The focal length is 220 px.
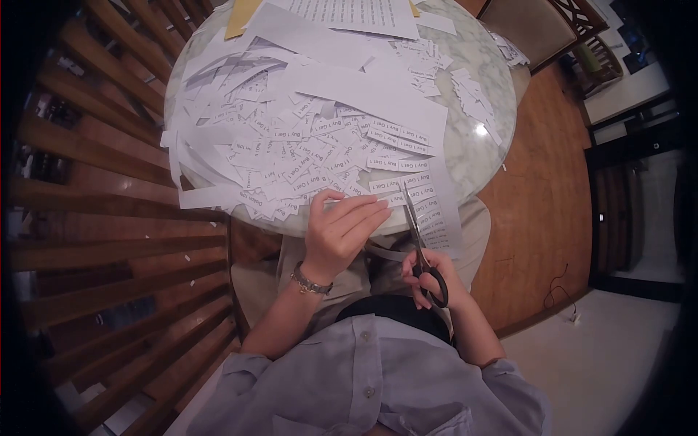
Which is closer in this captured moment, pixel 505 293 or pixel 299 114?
pixel 299 114

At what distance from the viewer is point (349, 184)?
26.8 cm

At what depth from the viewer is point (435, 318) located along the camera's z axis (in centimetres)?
33.7

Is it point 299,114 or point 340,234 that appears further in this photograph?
point 299,114

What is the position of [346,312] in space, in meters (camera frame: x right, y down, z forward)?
(-0.007, 0.152, 0.329)

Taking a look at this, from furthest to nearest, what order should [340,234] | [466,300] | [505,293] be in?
[505,293], [466,300], [340,234]

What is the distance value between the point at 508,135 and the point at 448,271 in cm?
25.2

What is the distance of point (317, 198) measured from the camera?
0.758 feet

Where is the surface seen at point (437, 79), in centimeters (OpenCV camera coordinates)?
(13.6, -21.3, 28.2)

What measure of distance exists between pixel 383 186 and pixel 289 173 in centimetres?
11.7

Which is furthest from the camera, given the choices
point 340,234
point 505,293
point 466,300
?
point 505,293

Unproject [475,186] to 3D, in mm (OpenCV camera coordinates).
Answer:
(175, -41, 277)

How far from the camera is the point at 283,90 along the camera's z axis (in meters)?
0.259

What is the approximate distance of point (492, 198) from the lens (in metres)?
1.020

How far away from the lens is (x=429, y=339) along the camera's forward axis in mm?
275

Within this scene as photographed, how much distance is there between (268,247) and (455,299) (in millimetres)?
858

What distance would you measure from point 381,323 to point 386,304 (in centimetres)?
7.4

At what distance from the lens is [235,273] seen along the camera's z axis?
0.488 metres

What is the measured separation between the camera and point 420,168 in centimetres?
26.7

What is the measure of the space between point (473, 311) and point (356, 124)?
0.951 feet

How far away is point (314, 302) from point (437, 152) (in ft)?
0.801

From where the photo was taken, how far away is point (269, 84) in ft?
0.850
